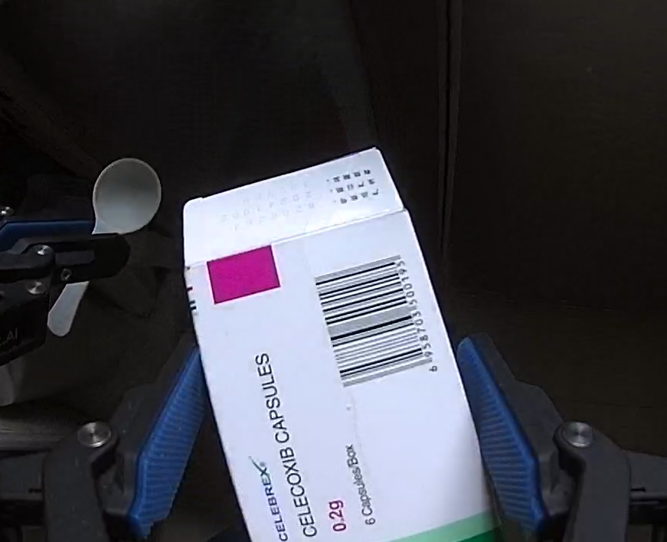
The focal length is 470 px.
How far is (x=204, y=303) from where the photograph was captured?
10.3 cm

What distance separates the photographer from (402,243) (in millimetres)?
104

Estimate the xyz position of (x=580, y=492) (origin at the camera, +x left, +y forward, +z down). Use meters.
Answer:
(-0.037, 0.059, 0.035)

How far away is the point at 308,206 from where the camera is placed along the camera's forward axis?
0.11 m

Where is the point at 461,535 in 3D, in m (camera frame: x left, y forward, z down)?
(-0.026, 0.083, 0.055)

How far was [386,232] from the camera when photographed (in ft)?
0.34

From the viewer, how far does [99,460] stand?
0.07m

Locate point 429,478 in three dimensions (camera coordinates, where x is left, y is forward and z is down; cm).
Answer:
(-1.9, 8.6, 4.2)

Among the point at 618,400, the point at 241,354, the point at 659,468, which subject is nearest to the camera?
the point at 659,468

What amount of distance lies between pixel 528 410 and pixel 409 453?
0.03 meters

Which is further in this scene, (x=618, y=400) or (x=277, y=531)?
(x=618, y=400)

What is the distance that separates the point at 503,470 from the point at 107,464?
71mm

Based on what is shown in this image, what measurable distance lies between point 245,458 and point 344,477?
21 millimetres

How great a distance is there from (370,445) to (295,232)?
5.0 centimetres

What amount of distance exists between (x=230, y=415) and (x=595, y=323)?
73.3 cm

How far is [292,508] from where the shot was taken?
0.284 feet

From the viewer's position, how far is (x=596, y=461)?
0.210ft

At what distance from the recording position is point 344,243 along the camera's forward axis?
0.10 metres

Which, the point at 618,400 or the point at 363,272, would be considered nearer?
the point at 363,272

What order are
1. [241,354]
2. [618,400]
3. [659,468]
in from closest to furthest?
[659,468]
[241,354]
[618,400]

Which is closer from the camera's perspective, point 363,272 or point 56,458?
point 56,458

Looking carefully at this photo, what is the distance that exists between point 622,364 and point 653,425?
0.13m

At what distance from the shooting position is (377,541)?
0.08 meters
